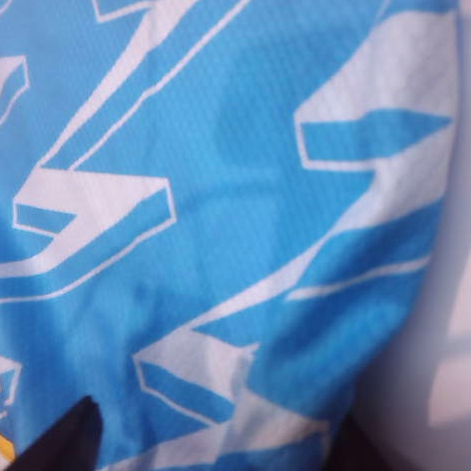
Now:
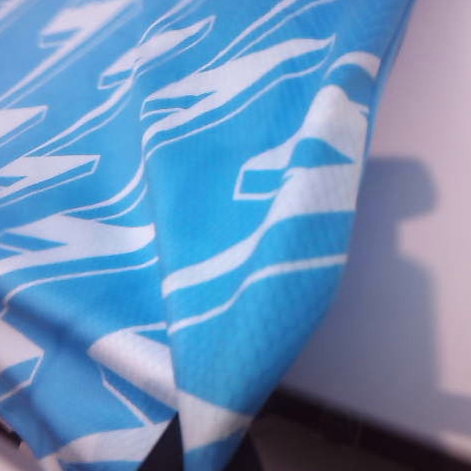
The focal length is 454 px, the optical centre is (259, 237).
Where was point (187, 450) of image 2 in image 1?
on the gripper
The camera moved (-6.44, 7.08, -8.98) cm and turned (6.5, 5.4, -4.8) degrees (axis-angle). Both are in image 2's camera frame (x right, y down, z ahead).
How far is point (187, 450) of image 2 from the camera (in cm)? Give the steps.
Match in image 1: it moves with the camera, so can't triangulate
Depth ≈ 8.0 cm
